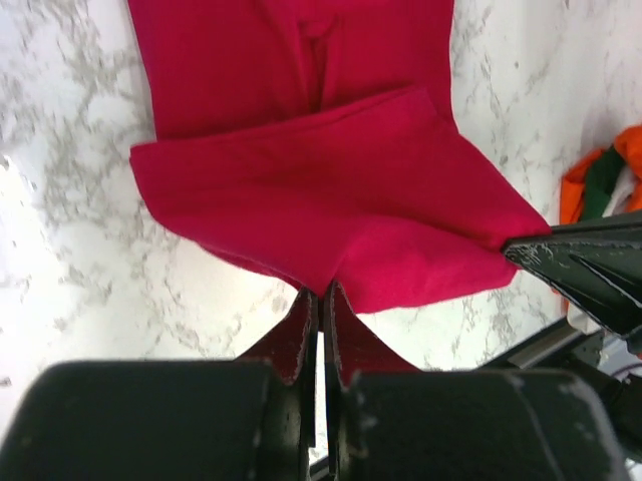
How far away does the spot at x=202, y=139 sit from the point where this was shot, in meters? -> 0.209 meters, roughly.
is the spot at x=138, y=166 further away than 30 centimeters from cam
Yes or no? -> no
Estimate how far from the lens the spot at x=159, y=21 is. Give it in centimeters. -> I'd say 20.0 centimeters.
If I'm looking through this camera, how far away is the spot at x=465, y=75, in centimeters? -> Looks like 31.6 centimeters.
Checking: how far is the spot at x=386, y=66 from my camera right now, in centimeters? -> The camera is 26.8 centimeters from the spot at x=386, y=66.
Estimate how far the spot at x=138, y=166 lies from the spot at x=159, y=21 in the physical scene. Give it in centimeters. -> Somewhere around 7.5 centimeters.
